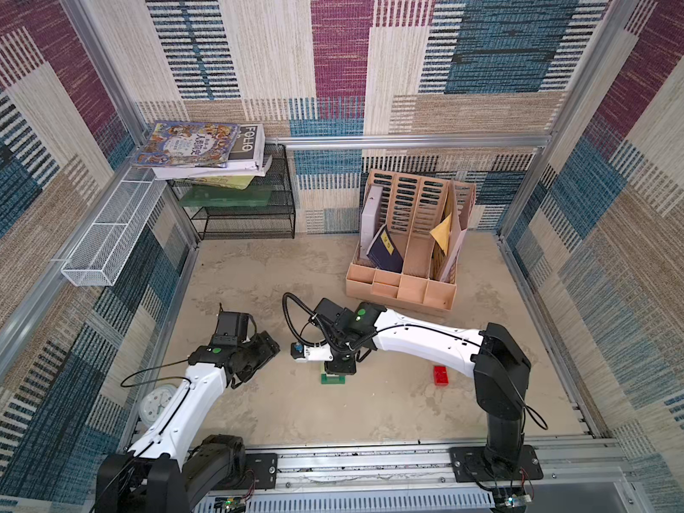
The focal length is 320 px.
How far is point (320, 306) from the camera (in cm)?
66.7
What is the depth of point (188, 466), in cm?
54.6
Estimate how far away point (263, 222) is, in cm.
121.7
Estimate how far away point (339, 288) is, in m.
1.08
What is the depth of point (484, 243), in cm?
121.8
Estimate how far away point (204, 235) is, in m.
1.13
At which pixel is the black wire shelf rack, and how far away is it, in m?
(263, 205), 0.952 m
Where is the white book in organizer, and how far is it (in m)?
(370, 213), 0.992 m
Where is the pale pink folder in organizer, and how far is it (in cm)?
(448, 274), 95.2 cm
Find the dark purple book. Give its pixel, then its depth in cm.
(383, 252), 104.3 cm
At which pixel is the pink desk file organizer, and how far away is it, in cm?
(413, 229), 118.0 cm
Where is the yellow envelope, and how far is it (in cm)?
(441, 234), 88.0 cm
